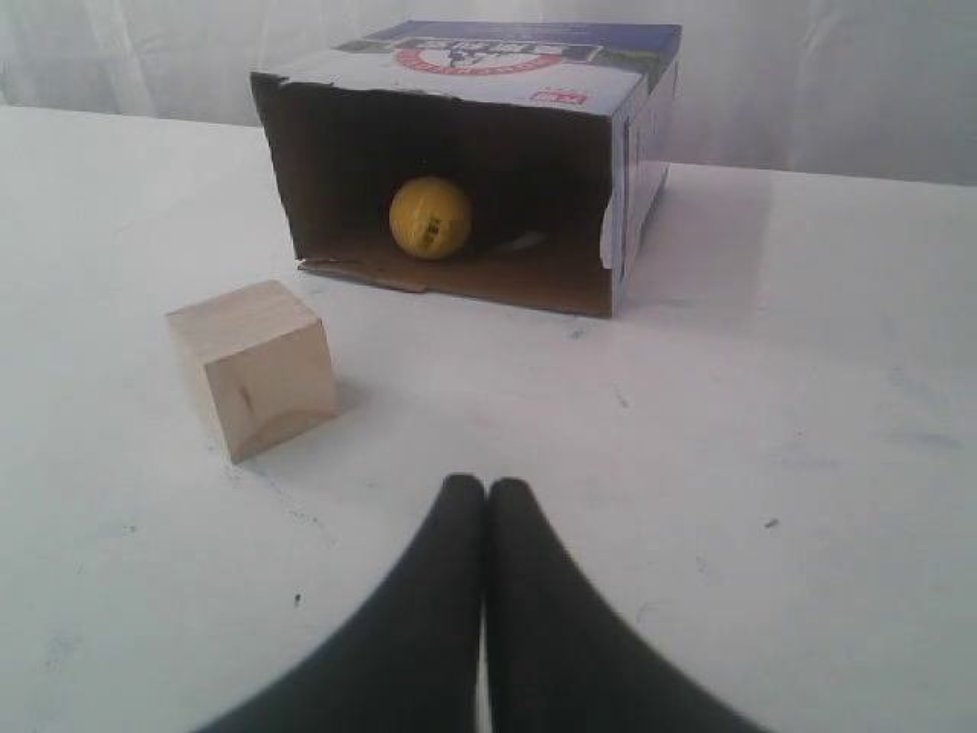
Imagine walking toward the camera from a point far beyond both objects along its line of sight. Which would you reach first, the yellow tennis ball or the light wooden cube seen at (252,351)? the yellow tennis ball
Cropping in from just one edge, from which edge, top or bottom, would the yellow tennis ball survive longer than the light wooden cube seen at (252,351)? bottom
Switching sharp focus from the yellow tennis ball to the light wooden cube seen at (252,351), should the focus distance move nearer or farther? nearer
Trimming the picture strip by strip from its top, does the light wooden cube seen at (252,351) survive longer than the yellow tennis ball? yes
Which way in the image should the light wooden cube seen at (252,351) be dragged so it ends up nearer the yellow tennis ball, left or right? right
